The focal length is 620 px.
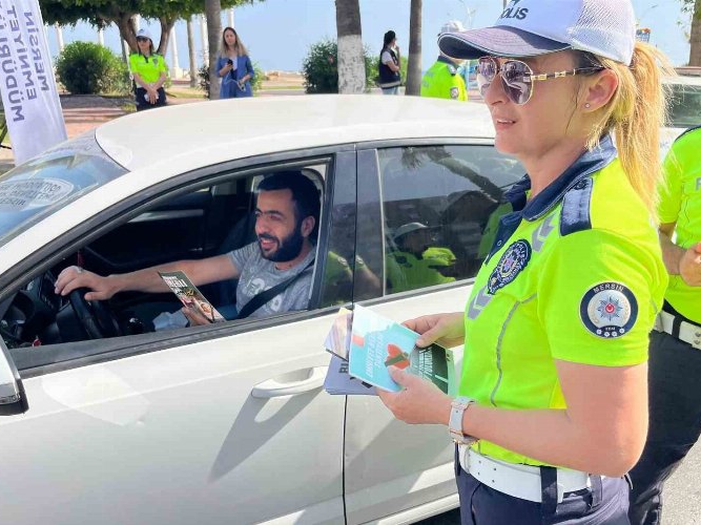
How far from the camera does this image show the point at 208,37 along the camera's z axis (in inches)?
485

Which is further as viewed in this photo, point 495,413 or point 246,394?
point 246,394

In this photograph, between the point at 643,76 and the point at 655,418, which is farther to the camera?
the point at 655,418

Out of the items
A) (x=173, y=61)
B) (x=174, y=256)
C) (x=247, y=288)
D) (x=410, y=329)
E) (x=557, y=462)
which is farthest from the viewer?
(x=173, y=61)

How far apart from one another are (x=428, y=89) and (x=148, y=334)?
19.2ft

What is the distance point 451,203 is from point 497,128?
1.02 m

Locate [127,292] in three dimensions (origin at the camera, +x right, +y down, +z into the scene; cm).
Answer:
(-91, 12, 257)

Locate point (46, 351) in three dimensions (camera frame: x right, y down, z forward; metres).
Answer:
(-0.81, 0.24, 1.67)

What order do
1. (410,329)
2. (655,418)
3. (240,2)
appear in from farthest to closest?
1. (240,2)
2. (655,418)
3. (410,329)

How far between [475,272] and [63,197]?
134 cm

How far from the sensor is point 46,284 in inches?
92.1

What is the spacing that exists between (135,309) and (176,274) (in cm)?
47

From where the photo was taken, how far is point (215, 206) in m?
3.01

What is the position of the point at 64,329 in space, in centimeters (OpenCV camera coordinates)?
(-98, 23, 216)

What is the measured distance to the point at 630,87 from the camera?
1.07 m

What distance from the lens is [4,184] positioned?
7.11 feet

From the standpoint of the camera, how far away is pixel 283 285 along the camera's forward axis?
2.15 metres

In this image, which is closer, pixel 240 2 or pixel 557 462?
pixel 557 462

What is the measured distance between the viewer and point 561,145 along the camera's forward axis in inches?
43.8

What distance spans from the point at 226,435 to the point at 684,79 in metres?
7.10

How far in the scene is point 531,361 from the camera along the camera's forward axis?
3.58 ft

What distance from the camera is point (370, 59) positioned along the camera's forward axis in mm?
20476

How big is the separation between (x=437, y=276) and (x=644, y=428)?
112cm
